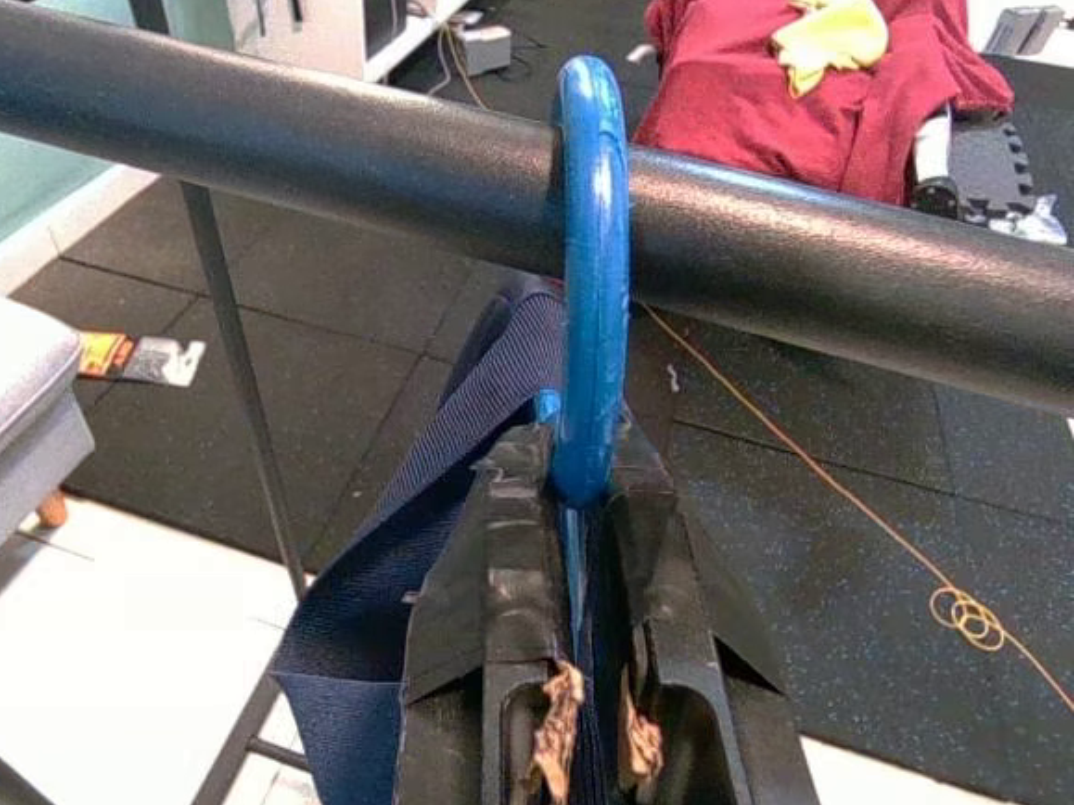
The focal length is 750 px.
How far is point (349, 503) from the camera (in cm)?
110.1
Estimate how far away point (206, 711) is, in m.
0.895
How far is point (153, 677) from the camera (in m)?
0.919
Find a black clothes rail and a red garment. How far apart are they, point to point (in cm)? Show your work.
Black clothes rail: pixel (221, 121), depth ≈ 11.2 cm
Red garment: pixel (748, 101), depth ≈ 114.8 cm
Difference across the image ≈ 57.1 cm
Depth difference = 114.8 - 11.2 = 103.6 cm
Straight-line distance = sqrt(difference across the image^2 + depth difference^2) = sqrt(57.1^2 + 103.6^2) = 118.3 cm
